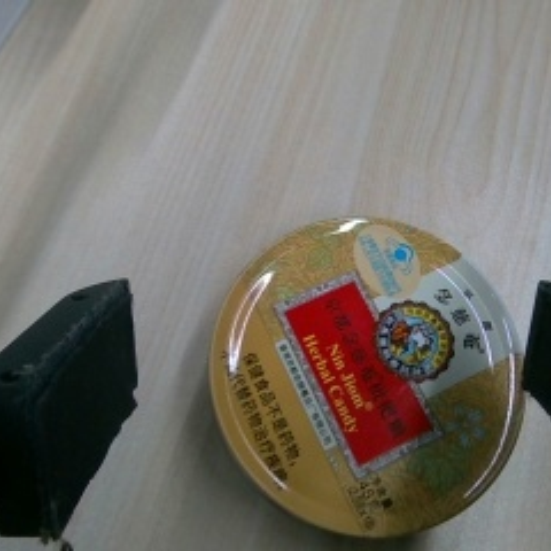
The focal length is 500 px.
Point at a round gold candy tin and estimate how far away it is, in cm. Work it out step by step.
Location: (366, 373)
Edges: (210, 377), (517, 377)
Span in the image = 517 - 210 = 307 px
Real span ~ 6.7 cm
Depth = focal length * real span / span in the image = 500 * 6.7 / 307 = 10.9 cm
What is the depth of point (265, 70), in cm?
16.5
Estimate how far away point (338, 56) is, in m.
0.17
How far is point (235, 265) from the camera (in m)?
0.14
